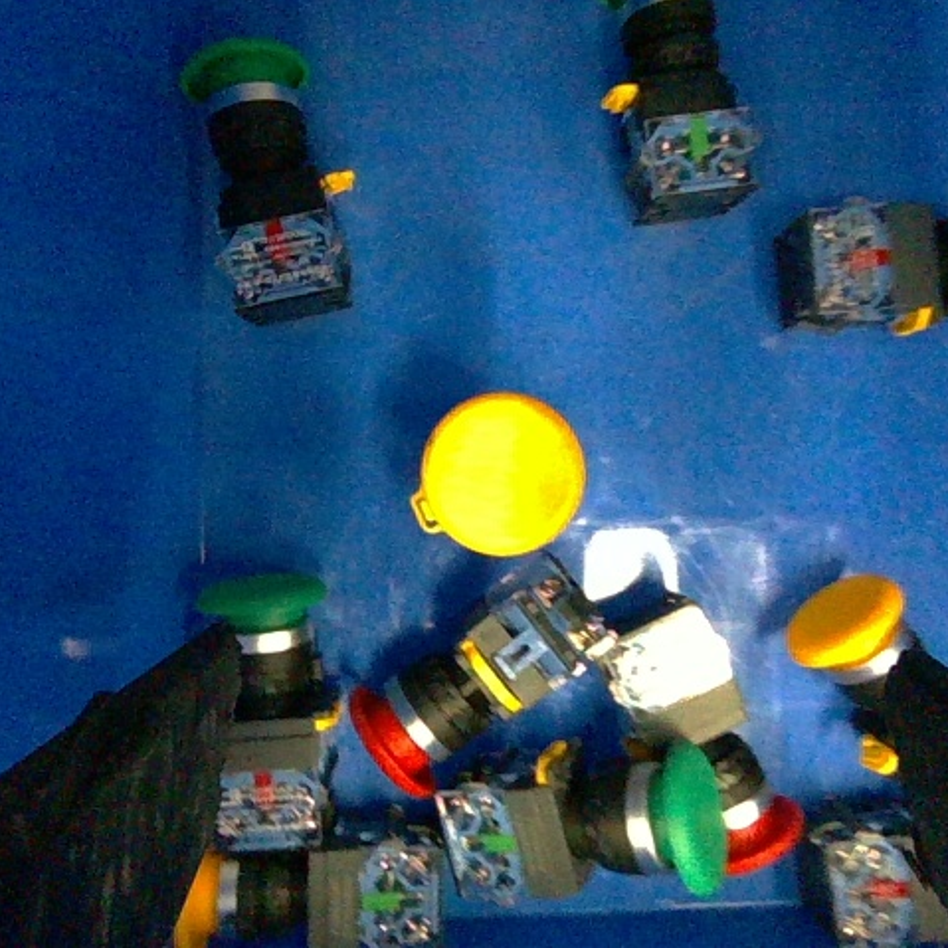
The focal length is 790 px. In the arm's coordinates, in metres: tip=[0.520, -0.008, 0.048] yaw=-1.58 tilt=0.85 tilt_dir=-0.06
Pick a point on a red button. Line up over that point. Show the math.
Red button: pixel (450, 703)
Spot straight below the gripper: (487, 704)
Gap right in the image ~ -0.010 m
Gap up in the image ~ 0.001 m
Image right, in the arm's axes = (cos(yaw), sin(yaw)) = (cos(-1.58), sin(-1.58)) = (-0.009, -1.000)
Image up, in the arm's axes = (-sin(yaw), cos(yaw)) = (1.000, -0.009)
Move = gap right * image right + gap up * image up = -0.010 * (-0.009, -1.000) + 0.001 * (1.000, -0.009) = (0.001, 0.010) m
Goal = tip + move = (0.520, -0.008) + (0.001, 0.010) = (0.521, 0.002) m
Distance to move = sqrt(0.001**2 + 0.010**2) = 0.010 m
Lined up already (within 0.02 m)? 0.010 < 0.02, so yes
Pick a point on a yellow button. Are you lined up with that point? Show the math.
Yellow button: pixel (503, 475)
Spot straight below the gripper: (487, 704)
Gap right in the image ~ -0.001 m
Gap up in the image ~ 0.048 m
Image right, in the arm's axes = (cos(yaw), sin(yaw)) = (cos(-1.58), sin(-1.58)) = (-0.009, -1.000)
Image up, in the arm's axes = (-sin(yaw), cos(yaw)) = (1.000, -0.009)
Move = gap right * image right + gap up * image up = -0.001 * (-0.009, -1.000) + 0.048 * (1.000, -0.009) = (0.048, 0.001) m
Goal = tip + move = (0.520, -0.008) + (0.048, 0.001) = (0.568, -0.007) m
Distance to move = sqrt(0.048**2 + 0.001**2) = 0.048 m
Lined up (within 0.02 m)? 0.048 >= 0.02, so no
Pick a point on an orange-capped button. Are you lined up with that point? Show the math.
Orange-capped button: pixel (846, 624)
Spot straight below the gripper: (487, 704)
Gap right in the image ~ 0.104 m
Gap up in the image ~ 0.024 m
Image right, in the arm's axes = (cos(yaw), sin(yaw)) = (cos(-1.58), sin(-1.58)) = (-0.009, -1.000)
Image up, in the arm's axes = (-sin(yaw), cos(yaw)) = (1.000, -0.009)
Move = gap right * image right + gap up * image up = 0.104 * (-0.009, -1.000) + 0.024 * (1.000, -0.009) = (0.023, -0.104) m
Goal = tip + move = (0.520, -0.008) + (0.023, -0.104) = (0.543, -0.112) m
Distance to move = sqrt(0.023**2 + (-0.104)**2) = 0.107 m
Lined up (within 0.02 m)? 0.107 >= 0.02, so no
